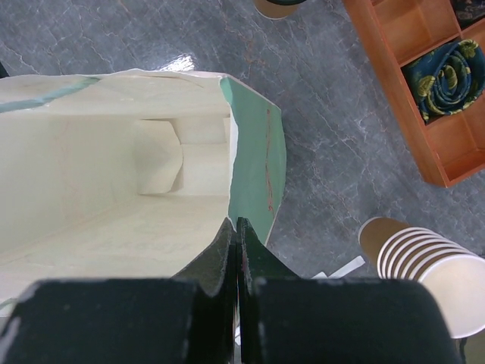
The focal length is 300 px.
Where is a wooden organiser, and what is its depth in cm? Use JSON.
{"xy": [395, 91], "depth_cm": 38.8}
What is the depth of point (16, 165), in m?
0.23
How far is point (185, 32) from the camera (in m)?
0.39
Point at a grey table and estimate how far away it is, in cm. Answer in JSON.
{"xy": [319, 152], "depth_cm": 42.7}
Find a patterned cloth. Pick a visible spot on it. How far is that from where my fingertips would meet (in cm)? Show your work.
Where the fingertips would meet: at (237, 224), depth ≈ 14.9 cm
Patterned cloth: at (443, 72), depth ≈ 36.3 cm
Forward = object depth − fingertip depth = 36.3 − 14.9 = 21.4 cm
Right of the fingertips ≈ 25.3 cm
Down from the fingertips ≈ -15.7 cm
Distance = √(forward² + right² + down²) = √(21.4² + 25.3² + (-15.7)²) = 36.7 cm
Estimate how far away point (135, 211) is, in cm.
33.5
